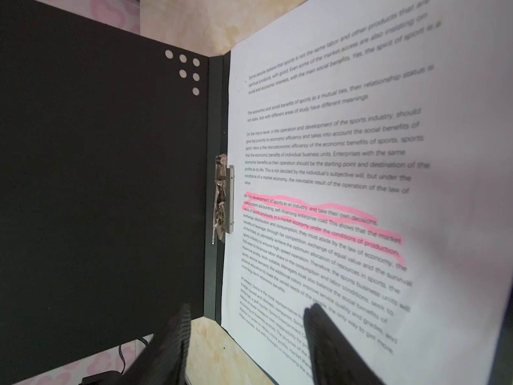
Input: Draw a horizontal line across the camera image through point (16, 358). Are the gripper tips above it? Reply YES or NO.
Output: YES.
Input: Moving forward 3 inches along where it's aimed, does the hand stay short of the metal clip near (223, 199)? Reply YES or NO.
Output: YES.
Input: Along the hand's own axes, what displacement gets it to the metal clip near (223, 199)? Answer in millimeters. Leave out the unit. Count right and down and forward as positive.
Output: (-23, 33, 161)
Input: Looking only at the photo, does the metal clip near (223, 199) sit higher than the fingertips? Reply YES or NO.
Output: YES.
